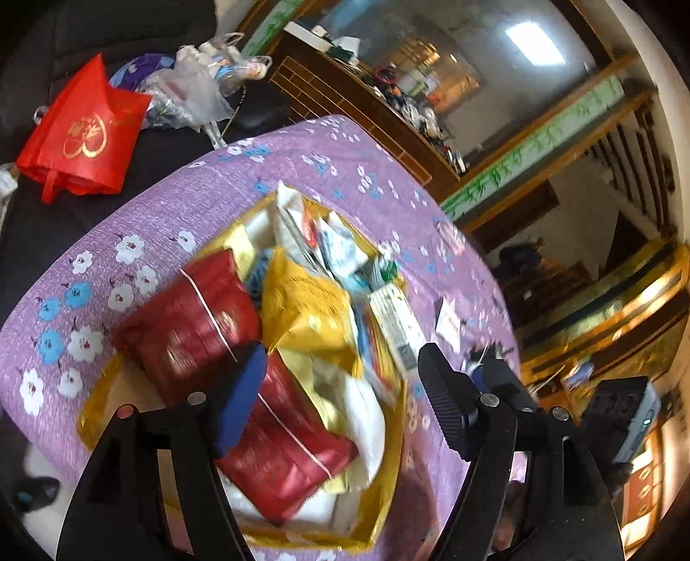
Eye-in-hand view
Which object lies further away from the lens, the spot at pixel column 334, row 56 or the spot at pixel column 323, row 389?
The spot at pixel column 334, row 56

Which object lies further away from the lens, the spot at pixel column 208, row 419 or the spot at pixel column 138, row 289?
The spot at pixel column 138, row 289

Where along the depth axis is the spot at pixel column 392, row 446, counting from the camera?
About 168 millimetres

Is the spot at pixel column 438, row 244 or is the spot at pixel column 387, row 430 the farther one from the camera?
The spot at pixel column 438, row 244

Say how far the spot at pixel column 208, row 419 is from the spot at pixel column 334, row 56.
About 1380 millimetres

